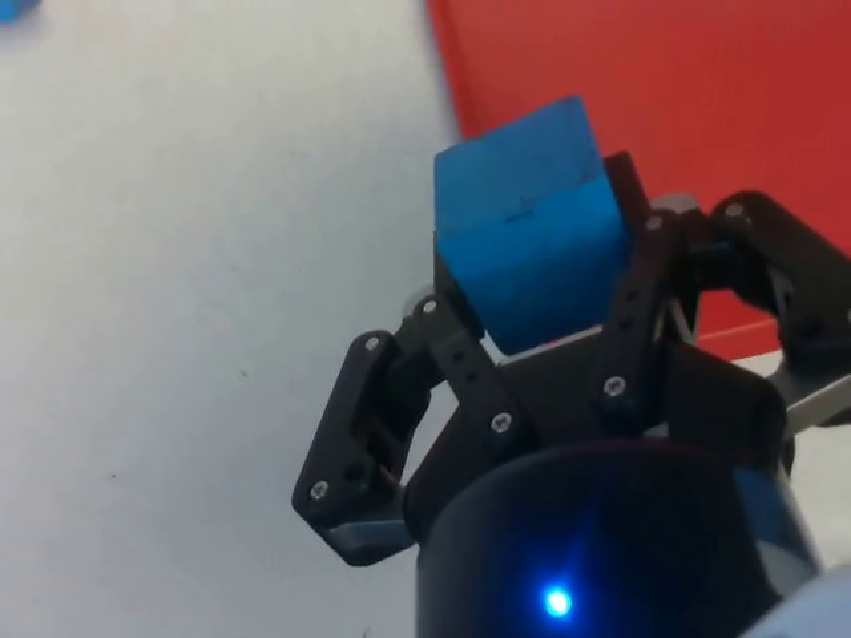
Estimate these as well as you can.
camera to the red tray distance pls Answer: 386 mm
